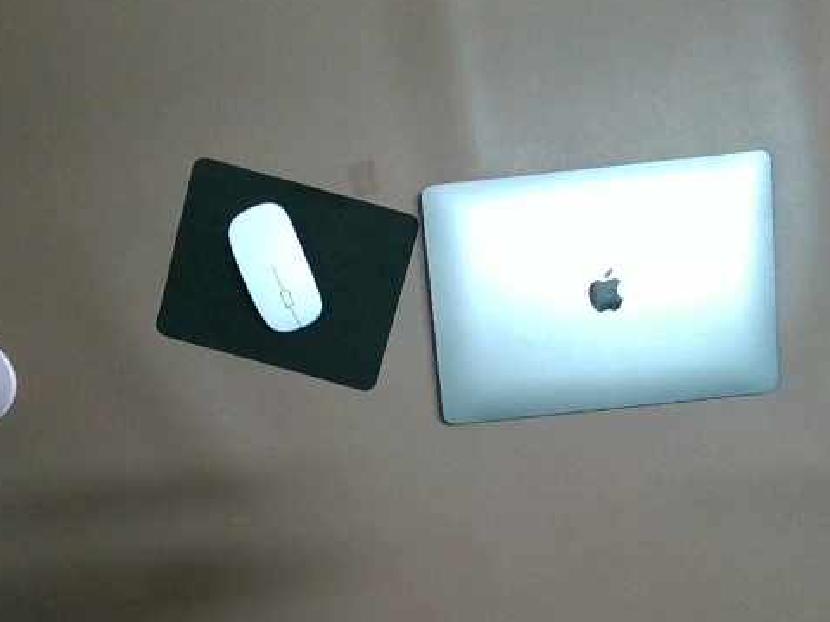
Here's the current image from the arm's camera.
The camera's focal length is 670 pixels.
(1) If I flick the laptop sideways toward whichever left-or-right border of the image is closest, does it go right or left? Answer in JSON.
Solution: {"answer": "right"}
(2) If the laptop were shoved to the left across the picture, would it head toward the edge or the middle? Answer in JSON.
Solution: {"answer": "the middle"}
